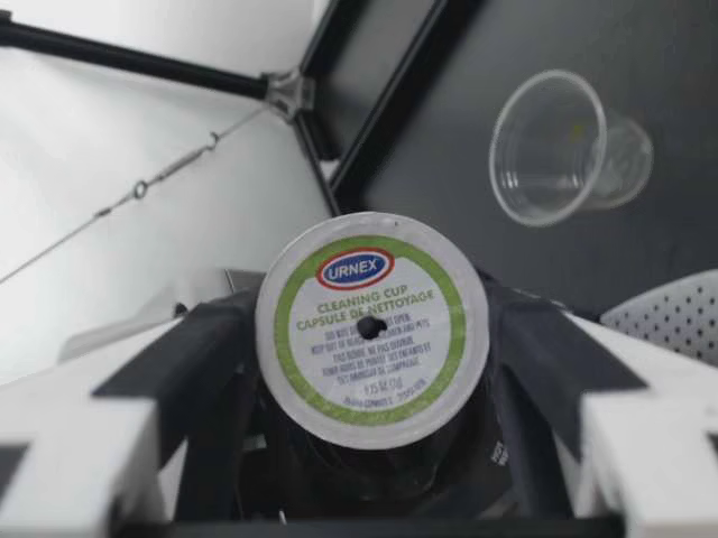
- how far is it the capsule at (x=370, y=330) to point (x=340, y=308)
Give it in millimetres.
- I get 6 millimetres.
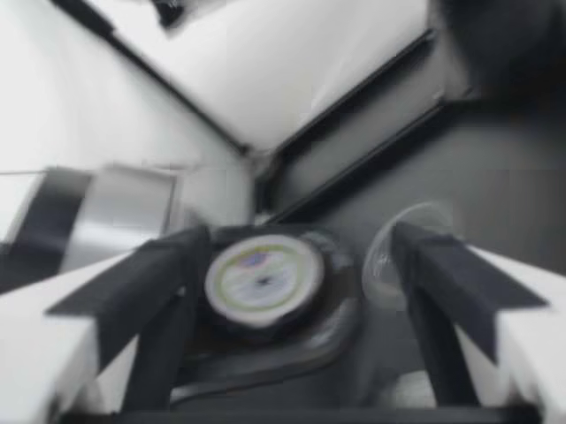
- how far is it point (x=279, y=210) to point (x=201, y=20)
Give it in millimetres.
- I get 311 millimetres.
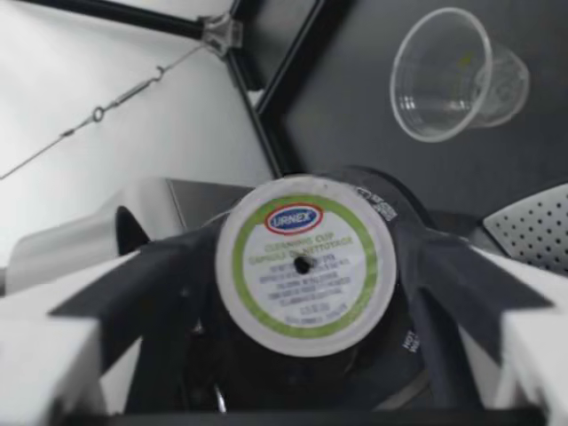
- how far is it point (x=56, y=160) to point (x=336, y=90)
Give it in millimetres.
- I get 298 millimetres.
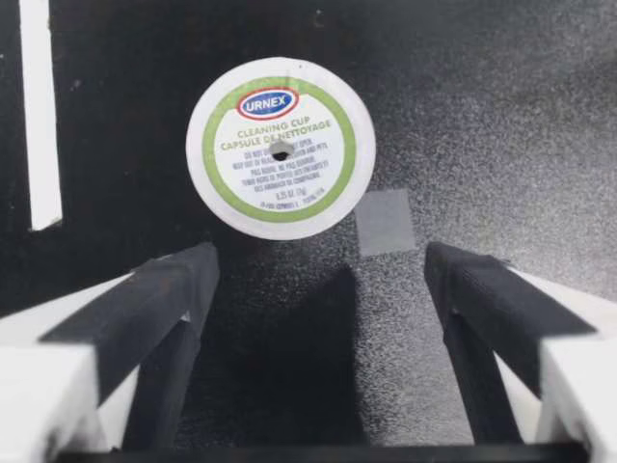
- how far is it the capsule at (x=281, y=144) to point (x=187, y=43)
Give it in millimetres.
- I get 68 millimetres.
